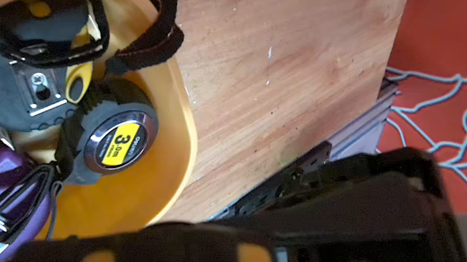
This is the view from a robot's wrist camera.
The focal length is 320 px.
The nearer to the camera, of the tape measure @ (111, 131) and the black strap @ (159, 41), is the black strap.
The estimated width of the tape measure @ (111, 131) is 71 mm.
